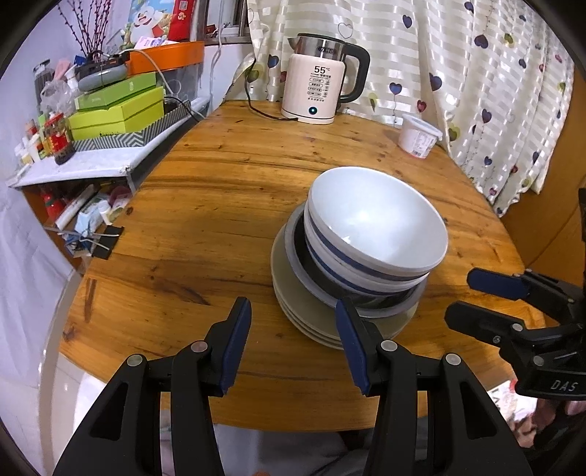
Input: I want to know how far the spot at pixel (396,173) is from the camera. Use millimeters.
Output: Roughly 400 mm.
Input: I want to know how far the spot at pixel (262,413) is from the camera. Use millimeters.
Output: Roughly 139 mm.
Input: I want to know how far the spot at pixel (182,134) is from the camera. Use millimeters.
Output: Roughly 505 mm.
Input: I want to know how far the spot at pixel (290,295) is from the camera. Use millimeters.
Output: Roughly 175 mm.
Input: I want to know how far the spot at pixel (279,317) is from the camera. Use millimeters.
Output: Roughly 195 mm.
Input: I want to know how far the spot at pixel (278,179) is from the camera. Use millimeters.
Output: Roughly 324 mm.
